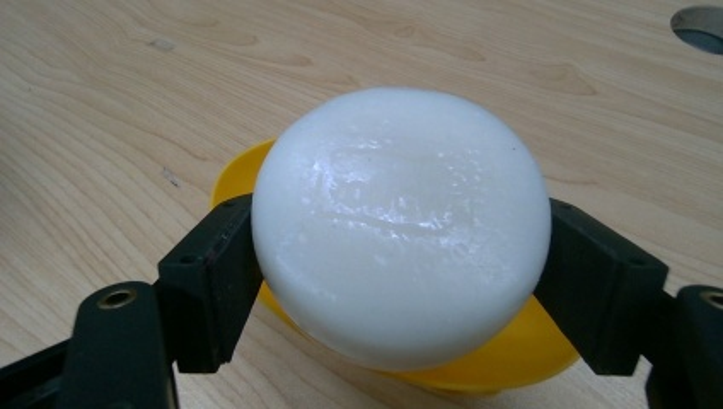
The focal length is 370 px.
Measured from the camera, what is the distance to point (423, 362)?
6.8 cm

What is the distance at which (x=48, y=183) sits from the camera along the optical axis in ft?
0.70

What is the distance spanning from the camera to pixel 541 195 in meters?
0.08

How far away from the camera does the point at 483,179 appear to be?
2.95 inches

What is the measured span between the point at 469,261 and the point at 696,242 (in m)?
0.16

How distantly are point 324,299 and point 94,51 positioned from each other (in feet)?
1.02

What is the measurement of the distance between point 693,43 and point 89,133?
1.276 feet

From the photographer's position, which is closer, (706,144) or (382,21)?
(706,144)

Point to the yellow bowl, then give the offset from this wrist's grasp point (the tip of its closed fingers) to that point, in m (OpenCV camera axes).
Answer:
[495, 353], offset (0.033, 0.040, 0.002)

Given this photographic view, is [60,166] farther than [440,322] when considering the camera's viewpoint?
Yes

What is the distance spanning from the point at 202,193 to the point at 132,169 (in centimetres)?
5.0

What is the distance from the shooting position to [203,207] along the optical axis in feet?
0.64

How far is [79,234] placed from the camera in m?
0.19

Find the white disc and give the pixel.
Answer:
(401, 222)

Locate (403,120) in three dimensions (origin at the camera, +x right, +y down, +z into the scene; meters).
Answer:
(0.009, -0.018, 0.081)

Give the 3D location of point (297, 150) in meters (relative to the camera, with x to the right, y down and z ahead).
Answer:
(-0.014, -0.011, 0.079)

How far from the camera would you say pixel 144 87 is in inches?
9.78

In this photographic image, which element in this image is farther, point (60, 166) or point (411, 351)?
point (60, 166)

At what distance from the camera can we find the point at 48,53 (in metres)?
0.28
